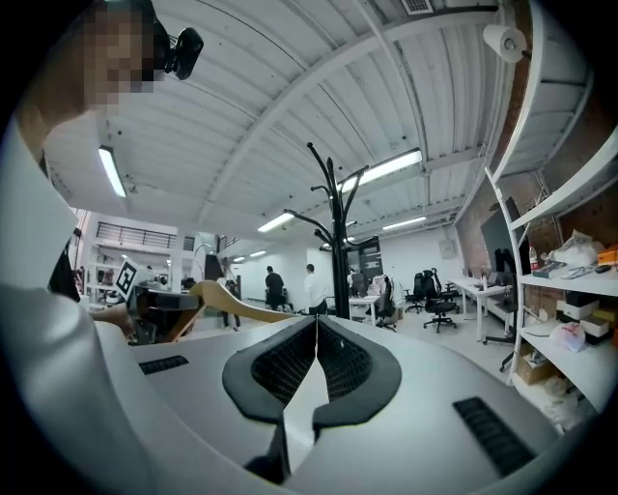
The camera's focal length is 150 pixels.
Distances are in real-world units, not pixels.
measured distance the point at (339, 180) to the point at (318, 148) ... 2.7 feet
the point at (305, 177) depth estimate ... 7.5 feet
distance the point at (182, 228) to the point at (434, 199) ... 21.6 feet
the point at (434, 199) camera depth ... 10.0 feet
